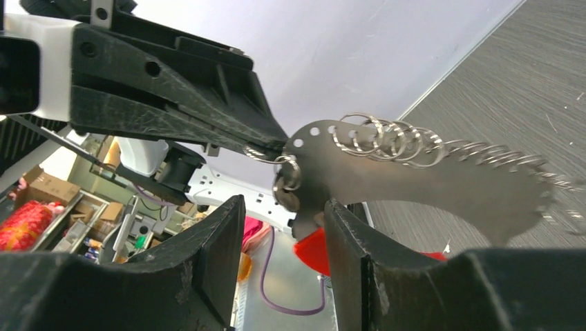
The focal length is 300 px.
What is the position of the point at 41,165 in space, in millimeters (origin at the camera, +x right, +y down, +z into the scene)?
(-3071, -51, 3656)

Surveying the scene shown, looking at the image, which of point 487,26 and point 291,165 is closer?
point 291,165

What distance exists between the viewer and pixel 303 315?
585mm

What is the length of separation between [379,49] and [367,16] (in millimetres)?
74

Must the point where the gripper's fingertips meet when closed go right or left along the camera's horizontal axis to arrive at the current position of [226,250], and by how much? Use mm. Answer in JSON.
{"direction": "left", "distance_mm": 20}

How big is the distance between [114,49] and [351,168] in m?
0.134

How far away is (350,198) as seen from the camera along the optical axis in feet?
0.491

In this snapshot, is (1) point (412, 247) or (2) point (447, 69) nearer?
(1) point (412, 247)

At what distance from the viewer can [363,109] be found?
732mm

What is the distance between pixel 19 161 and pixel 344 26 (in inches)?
176.81

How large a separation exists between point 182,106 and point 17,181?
4562 mm

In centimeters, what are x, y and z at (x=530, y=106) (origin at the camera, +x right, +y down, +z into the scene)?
(33.2, -8.7, 40.7)

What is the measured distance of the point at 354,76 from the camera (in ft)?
2.244

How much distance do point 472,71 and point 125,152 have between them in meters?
0.607

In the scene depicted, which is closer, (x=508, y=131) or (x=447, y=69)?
(x=508, y=131)

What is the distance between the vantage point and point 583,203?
0.304m

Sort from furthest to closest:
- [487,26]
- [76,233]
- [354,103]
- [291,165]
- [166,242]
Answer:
1. [76,233]
2. [354,103]
3. [487,26]
4. [291,165]
5. [166,242]

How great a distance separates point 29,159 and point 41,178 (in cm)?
33.4

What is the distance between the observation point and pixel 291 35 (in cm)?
63.1

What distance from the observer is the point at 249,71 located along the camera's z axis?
199mm

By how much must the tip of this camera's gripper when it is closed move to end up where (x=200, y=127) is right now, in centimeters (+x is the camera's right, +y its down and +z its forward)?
(-4.4, -4.0, 0.8)

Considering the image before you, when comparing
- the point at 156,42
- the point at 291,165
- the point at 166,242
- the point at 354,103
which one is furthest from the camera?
the point at 354,103

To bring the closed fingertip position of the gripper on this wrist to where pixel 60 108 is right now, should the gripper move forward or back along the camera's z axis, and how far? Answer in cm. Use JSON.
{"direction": "forward", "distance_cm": 2.6}

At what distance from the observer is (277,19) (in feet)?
2.011

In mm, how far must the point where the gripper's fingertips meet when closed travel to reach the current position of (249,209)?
353

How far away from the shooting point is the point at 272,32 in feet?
2.053

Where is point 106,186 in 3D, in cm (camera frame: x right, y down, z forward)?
(-237.9, 22.6, 386.5)
